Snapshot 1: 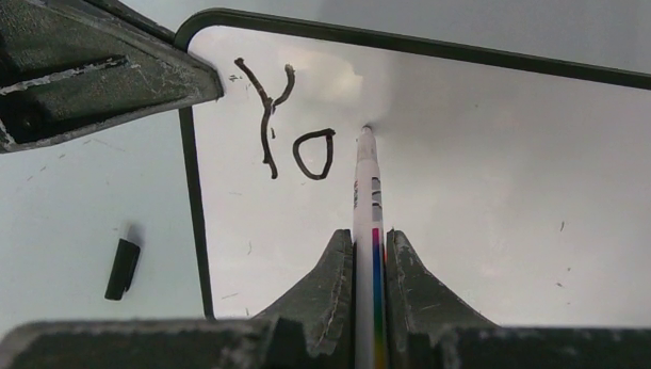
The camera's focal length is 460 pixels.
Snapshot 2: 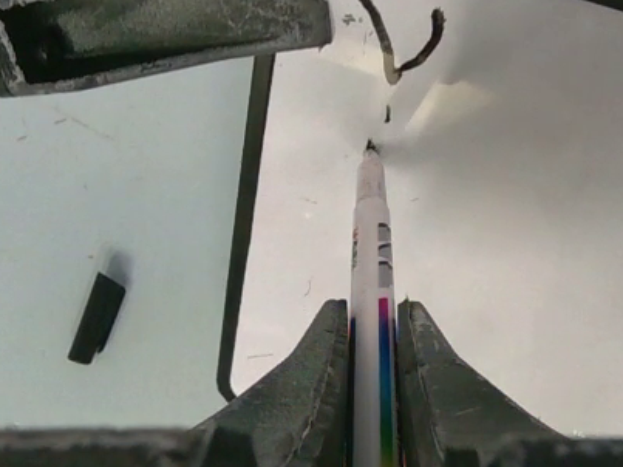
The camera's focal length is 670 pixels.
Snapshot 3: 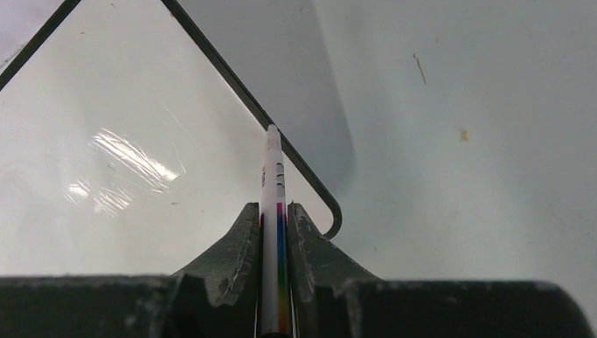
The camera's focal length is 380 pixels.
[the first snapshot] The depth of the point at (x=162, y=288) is 33.6 cm.
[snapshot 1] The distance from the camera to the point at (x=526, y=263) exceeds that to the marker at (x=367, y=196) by 8.5 cm.
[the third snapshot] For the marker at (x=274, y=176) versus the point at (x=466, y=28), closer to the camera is the marker at (x=274, y=176).
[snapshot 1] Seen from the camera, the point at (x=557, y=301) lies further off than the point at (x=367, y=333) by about 16.4 cm.
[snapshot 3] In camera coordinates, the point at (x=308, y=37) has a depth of 31.8 cm.
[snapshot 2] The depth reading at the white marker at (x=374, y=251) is 15.0 cm.
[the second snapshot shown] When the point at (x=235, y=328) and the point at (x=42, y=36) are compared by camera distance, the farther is the point at (x=235, y=328).
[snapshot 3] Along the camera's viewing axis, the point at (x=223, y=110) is 21.6 cm out.
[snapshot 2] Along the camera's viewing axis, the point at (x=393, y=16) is 17.3 cm out.
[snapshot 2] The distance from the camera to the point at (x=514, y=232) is 20.2 cm.
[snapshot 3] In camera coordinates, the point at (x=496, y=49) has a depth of 24.8 cm.
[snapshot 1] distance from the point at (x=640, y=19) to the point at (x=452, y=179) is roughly 28.7 cm
